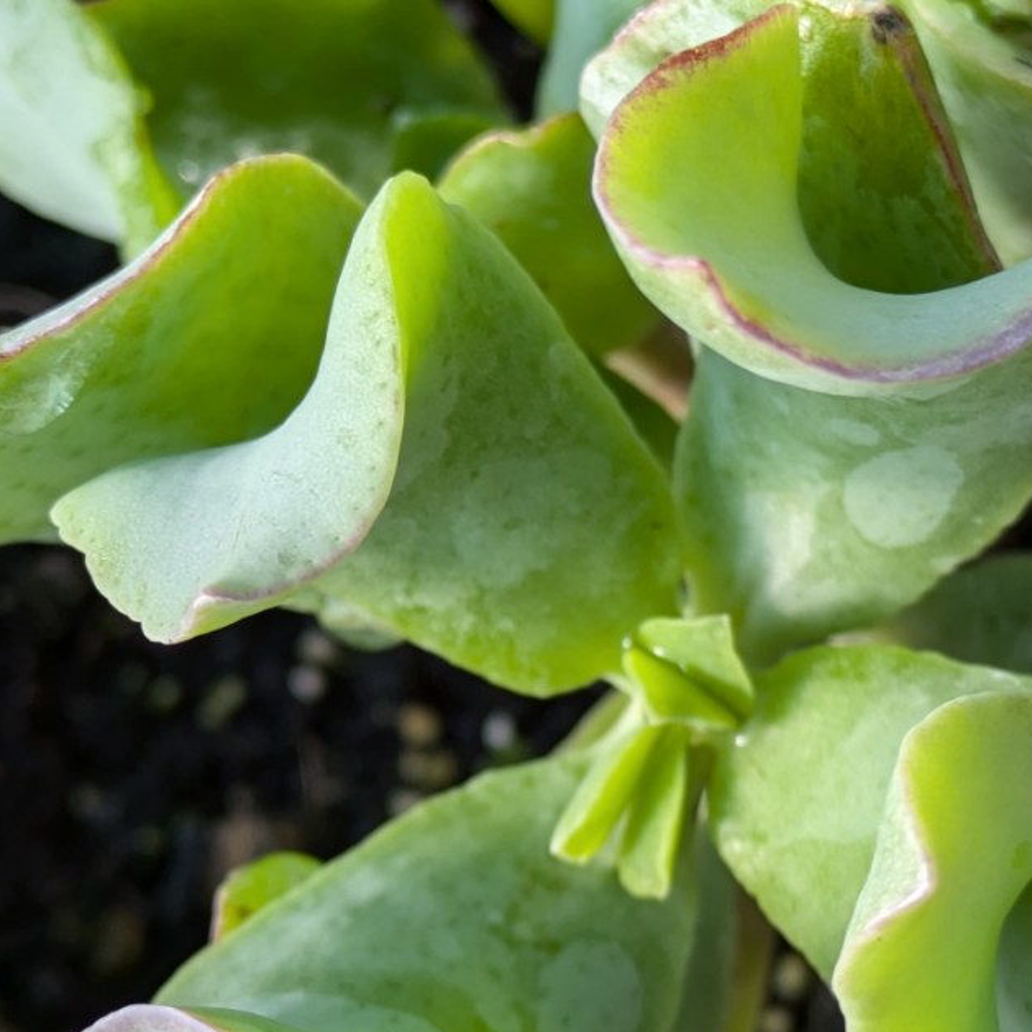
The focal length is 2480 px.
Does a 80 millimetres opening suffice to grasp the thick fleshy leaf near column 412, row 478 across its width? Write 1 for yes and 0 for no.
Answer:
1
